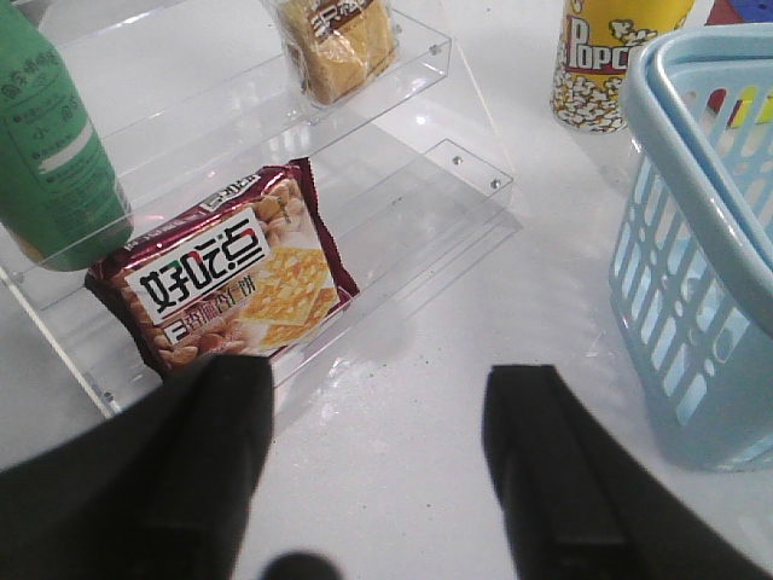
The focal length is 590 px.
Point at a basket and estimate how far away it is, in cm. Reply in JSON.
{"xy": [691, 272], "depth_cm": 31.9}
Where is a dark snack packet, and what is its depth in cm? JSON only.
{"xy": [239, 277], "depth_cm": 36.1}
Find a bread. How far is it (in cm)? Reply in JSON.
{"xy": [339, 41], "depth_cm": 41.4}
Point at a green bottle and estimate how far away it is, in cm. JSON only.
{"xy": [63, 202], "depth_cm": 31.6}
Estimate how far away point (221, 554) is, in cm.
8.0
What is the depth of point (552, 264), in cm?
48.1
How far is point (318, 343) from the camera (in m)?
0.435
